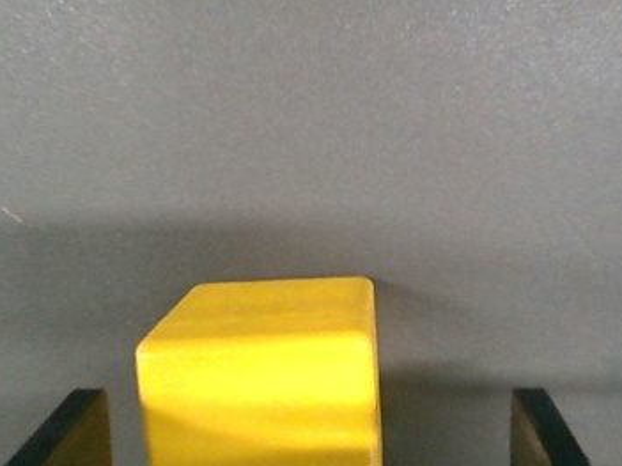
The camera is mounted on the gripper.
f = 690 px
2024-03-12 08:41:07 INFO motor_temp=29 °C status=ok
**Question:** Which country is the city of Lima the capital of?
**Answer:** Peru

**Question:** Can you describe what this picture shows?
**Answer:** A yellow block with rounded edges sits on a plain grey surface, with the dark tips of a gripper showing at the bottom left and right.

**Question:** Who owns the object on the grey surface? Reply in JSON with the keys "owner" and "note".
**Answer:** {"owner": null, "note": "The photo can't show who owns it."}

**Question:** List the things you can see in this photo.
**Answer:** I can see a yellow block, a grey surface and two gripper fingertips.

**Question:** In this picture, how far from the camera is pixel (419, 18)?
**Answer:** The range from the camera to pixel (419, 18) is 17.4 cm.

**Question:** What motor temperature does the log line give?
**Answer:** The log line gives a motor temperature of 29 °C.

